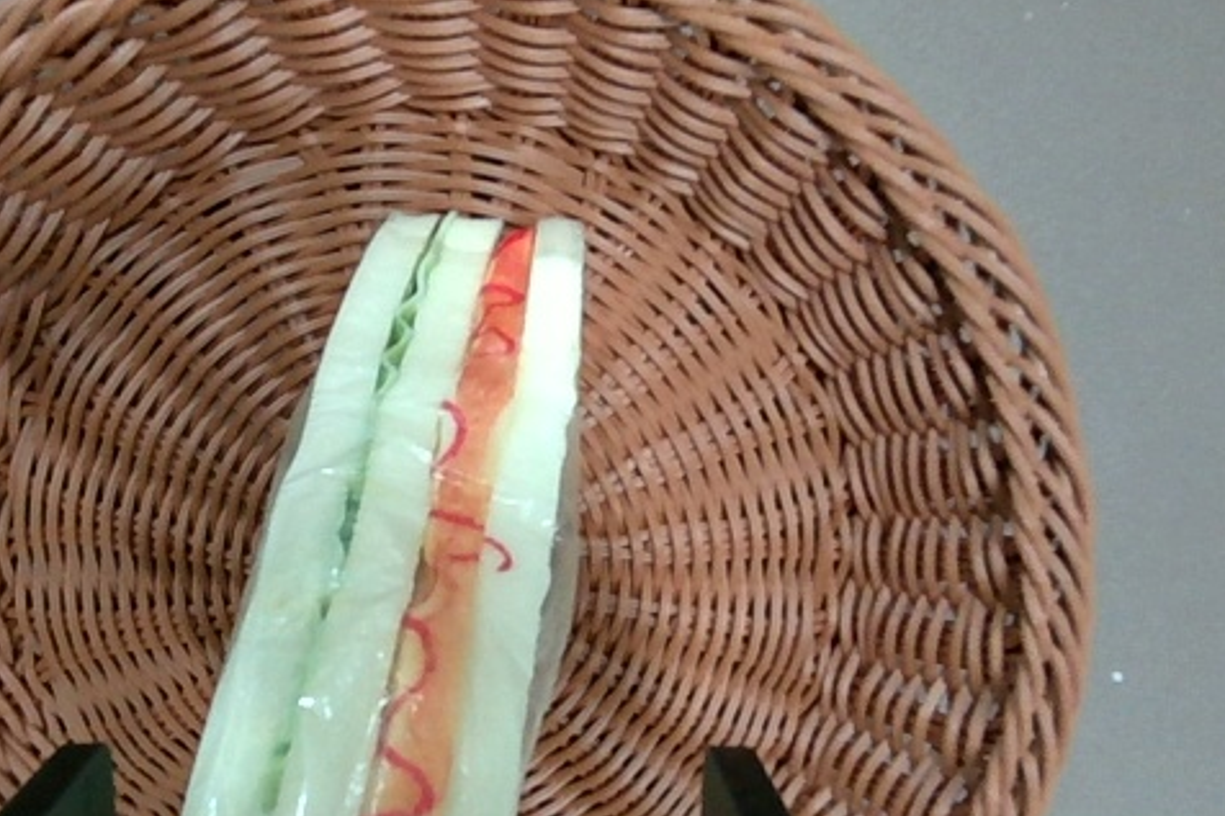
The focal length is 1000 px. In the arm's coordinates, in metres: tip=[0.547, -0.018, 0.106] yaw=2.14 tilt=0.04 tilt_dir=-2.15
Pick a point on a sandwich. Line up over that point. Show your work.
Sandwich: pixel (402, 634)
Going straight down, the gripper lands at: (416, 760)
Offset right in the picture ≈ -0.001 m
Offset up in the picture ≈ 0.020 m
Picture right, in the arm's axes = (cos(yaw), sin(yaw)) = (cos(2.14), sin(2.14)) = (-0.539, 0.842)
Picture up, in the arm's axes = (-sin(yaw), cos(yaw)) = (-0.842, -0.539)
Move = offset right * picture right + offset up * picture up = -0.001 * (-0.539, 0.842) + 0.020 * (-0.842, -0.539) = (-0.016, -0.012) m
Target = tip + move = (0.547, -0.018) + (-0.016, -0.012) = (0.531, -0.030) m
Distance to move = sqrt((-0.016)^2 + (-0.012)^2) = 0.02000 m
Lined up before the move (within 0.02 m)? 0.02000 >= 0.02, so no
